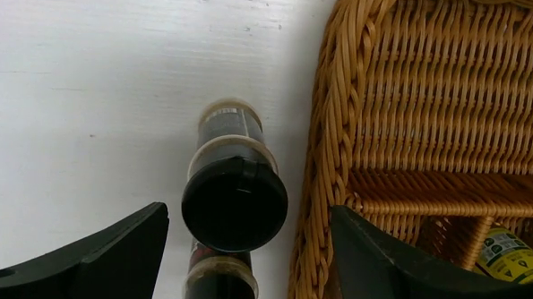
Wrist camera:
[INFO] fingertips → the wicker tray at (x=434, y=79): 154 millimetres
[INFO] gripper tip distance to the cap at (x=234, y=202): 21 millimetres
